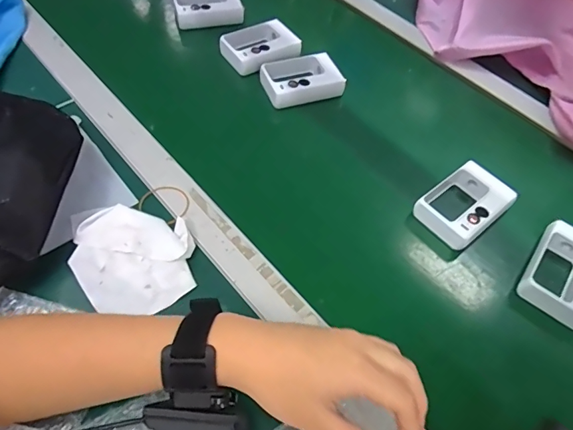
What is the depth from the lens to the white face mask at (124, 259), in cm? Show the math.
Opposite edges: (70, 256), (191, 256)
Physical span across the line of sight ≈ 11.1 cm
Apparent span = 191 - 70 = 121 px
Focal length ≈ 430 px
Distance from the camera = focal length × physical span / apparent span = 430 × 11.1 / 121 = 39.4 cm
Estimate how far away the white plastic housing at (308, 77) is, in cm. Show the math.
Opposite edges: (263, 88), (341, 73)
Physical span across the line of sight ≈ 10.5 cm
Apparent span = √((341 - 263)² + (88 - 73)²) = 79 px
Distance from the camera = focal length × physical span / apparent span = 430 × 10.5 / 79 = 57.2 cm
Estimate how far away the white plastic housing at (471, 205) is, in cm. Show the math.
Opposite edges: (433, 233), (495, 176)
Physical span across the line of sight ≈ 9.1 cm
Apparent span = √((495 - 433)² + (233 - 176)²) = 84 px
Distance from the camera = focal length × physical span / apparent span = 430 × 9.1 / 84 = 46.6 cm
